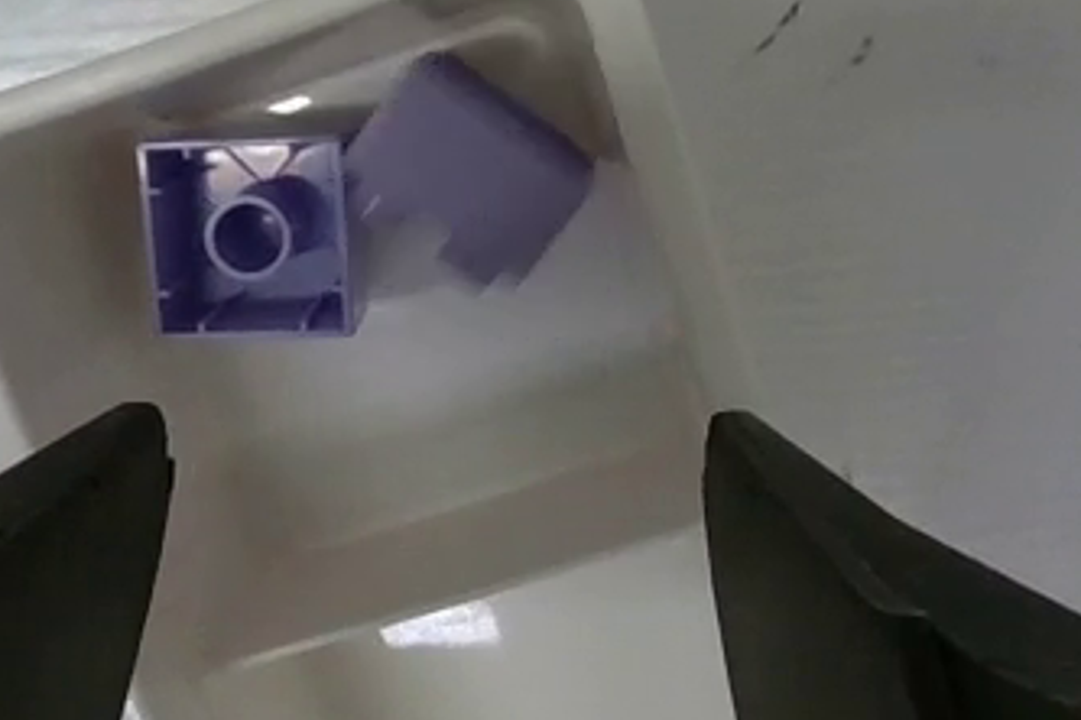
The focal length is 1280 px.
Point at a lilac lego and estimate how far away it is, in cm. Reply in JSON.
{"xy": [245, 212], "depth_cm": 19.7}
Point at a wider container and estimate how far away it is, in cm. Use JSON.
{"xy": [433, 698], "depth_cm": 23.7}
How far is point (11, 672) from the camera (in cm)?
10.1
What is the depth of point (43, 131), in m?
0.170
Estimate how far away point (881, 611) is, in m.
0.086
